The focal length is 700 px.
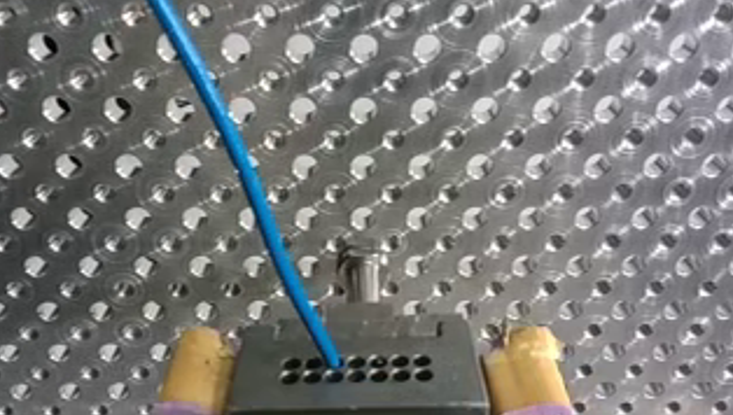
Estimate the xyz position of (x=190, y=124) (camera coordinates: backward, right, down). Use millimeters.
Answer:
(-231, -58, -27)

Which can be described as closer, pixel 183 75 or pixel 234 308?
pixel 183 75

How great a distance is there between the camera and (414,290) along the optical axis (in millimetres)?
262

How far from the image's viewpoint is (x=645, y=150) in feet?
0.787

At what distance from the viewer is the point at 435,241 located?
0.831 feet

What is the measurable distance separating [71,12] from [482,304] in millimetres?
171

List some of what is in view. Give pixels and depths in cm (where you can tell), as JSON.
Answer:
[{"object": "single connector", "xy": [355, 378]}, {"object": "desk", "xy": [619, 129], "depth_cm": 23.6}]

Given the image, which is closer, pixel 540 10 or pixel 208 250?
pixel 540 10

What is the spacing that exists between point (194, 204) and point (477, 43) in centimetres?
10.9

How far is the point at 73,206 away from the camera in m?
0.244

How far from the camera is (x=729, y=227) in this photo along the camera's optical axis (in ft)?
0.832

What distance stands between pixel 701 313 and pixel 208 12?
20.9 cm

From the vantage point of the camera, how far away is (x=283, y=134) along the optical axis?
0.767 ft

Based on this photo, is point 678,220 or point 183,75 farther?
point 678,220

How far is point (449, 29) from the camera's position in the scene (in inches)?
8.65

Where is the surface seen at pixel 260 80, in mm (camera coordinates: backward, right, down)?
(-226, -34, -40)

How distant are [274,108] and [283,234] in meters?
0.047

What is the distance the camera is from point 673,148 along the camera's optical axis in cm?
24.0
